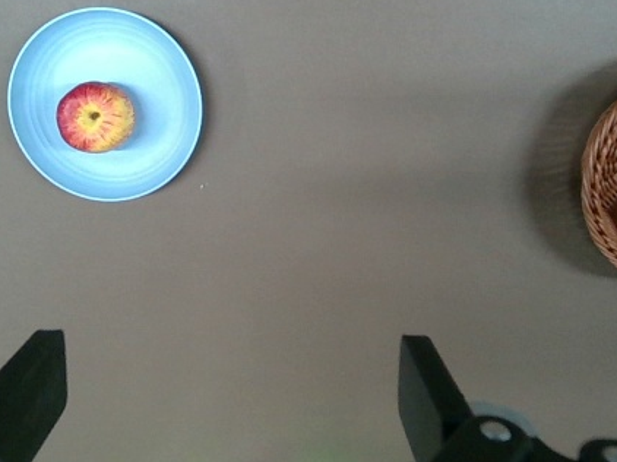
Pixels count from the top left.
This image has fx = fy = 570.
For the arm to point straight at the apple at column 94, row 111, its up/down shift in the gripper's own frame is 6.9 centimeters up.
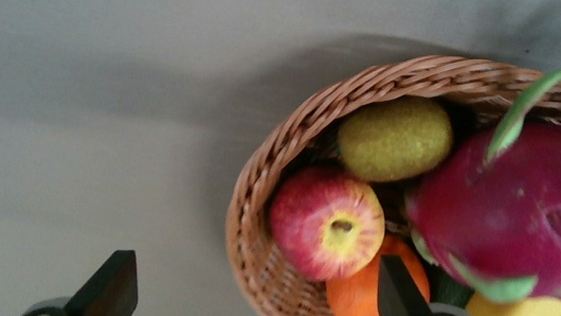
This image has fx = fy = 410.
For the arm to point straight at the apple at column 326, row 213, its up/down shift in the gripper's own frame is 0.3 centimeters up.
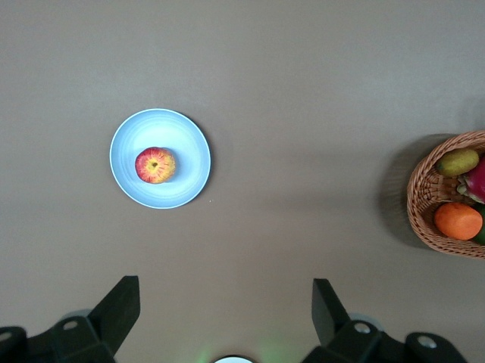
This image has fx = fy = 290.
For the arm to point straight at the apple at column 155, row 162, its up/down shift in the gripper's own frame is 7.0 centimeters up.
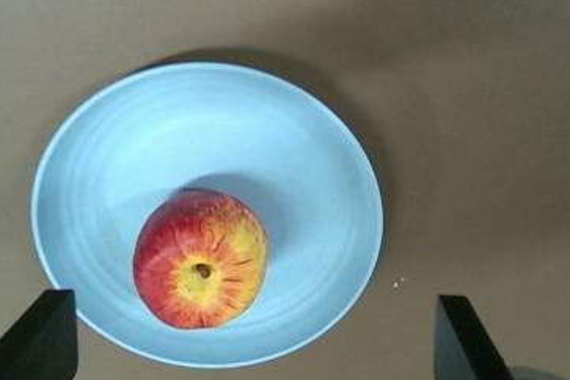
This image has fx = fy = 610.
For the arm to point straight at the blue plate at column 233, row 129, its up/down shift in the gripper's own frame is 2.9 centimeters up.
